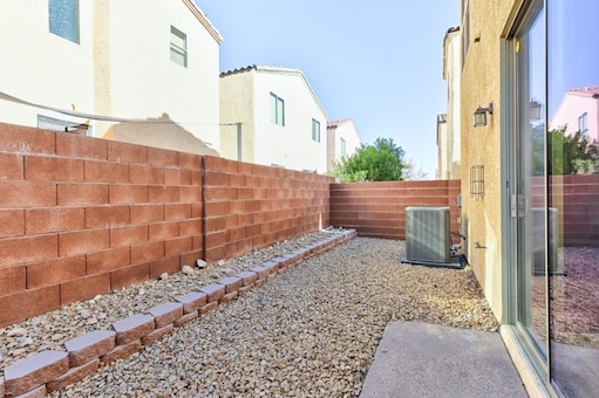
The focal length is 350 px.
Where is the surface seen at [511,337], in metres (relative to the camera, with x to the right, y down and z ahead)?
(1.68, 1.11, 2.80)

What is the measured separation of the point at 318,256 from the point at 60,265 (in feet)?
14.5

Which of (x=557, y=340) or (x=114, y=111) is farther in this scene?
(x=114, y=111)

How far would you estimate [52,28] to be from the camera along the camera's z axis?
7168 millimetres

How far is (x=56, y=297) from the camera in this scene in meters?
2.93

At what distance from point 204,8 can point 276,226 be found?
8.80 meters

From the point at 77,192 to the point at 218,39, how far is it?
34.6 feet

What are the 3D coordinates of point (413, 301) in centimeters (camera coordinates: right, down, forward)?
(134, 121, 413)

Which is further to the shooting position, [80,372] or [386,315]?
[386,315]

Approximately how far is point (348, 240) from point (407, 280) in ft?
11.9

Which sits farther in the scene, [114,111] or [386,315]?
[114,111]

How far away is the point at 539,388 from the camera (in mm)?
2110

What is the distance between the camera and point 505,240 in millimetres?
3065

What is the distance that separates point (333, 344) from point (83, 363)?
6.11 feet

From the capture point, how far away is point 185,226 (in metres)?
4.47

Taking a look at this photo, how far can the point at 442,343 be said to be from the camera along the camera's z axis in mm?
2968

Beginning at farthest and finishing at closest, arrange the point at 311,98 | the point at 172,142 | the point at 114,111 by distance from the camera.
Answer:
1. the point at 311,98
2. the point at 172,142
3. the point at 114,111

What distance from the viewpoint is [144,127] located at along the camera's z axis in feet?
28.7

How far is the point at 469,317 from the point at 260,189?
3.97 metres

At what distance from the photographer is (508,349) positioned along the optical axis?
2812mm

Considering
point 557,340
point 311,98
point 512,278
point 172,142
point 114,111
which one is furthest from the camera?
point 311,98

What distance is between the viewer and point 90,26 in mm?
7990

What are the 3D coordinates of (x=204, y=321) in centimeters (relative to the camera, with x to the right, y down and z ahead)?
(-93, 120, 337)
